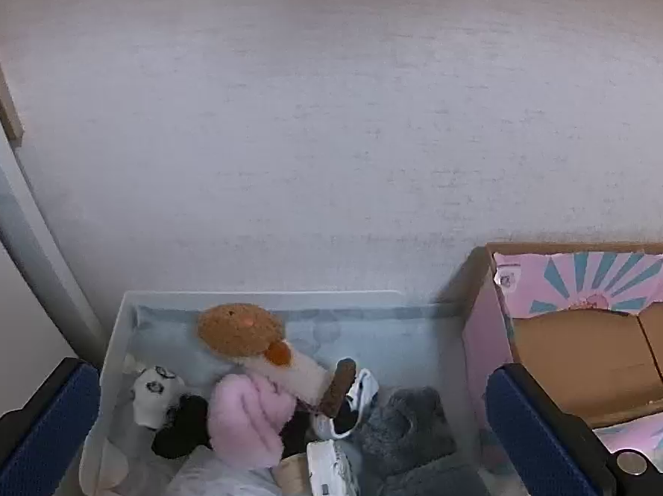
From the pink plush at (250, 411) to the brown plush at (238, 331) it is 6.9 cm.
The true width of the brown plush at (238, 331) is 4.9 cm.
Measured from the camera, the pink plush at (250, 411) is 35.4 cm away.
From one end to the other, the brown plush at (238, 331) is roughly 7.4 cm.
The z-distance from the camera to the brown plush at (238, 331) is 38.4 cm.
